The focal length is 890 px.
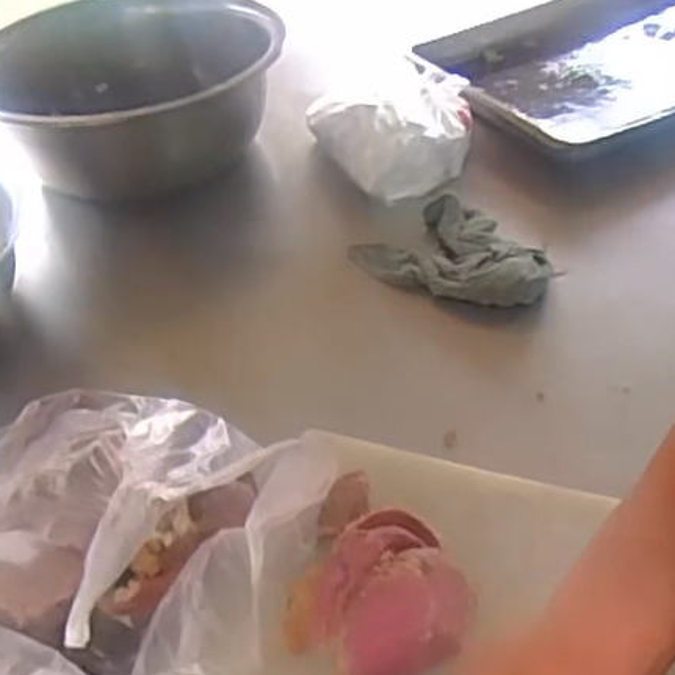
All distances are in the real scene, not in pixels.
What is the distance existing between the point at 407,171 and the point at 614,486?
502mm

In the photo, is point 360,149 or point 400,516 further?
point 360,149

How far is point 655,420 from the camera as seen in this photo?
2.495ft

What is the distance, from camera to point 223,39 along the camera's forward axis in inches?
51.25

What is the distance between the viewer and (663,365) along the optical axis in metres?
0.821

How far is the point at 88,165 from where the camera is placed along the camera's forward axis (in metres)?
1.117

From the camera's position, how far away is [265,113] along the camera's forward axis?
1.276 metres

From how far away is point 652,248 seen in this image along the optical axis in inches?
37.64

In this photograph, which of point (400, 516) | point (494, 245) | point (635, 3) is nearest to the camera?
point (400, 516)

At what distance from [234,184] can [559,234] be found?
43.0cm

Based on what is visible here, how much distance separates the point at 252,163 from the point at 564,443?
2.158 feet

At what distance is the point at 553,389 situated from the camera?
31.46 inches

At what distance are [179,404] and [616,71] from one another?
0.993m

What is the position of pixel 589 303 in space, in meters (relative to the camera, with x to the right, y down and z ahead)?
(0.260, -0.035, 0.902)

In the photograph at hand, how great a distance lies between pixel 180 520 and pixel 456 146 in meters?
0.625

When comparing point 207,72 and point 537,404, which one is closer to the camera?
point 537,404

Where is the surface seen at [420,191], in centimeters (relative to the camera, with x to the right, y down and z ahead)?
(10.2, -17.6, 108.2)

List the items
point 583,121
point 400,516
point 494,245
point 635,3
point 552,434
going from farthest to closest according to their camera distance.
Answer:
1. point 635,3
2. point 583,121
3. point 494,245
4. point 552,434
5. point 400,516

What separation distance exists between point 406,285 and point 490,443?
0.252m

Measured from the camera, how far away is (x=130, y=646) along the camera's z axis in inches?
25.43

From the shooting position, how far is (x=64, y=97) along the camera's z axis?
1.283 meters

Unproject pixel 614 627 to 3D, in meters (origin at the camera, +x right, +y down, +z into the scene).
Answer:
(0.118, 0.123, 0.366)

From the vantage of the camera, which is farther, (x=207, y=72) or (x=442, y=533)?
(x=207, y=72)
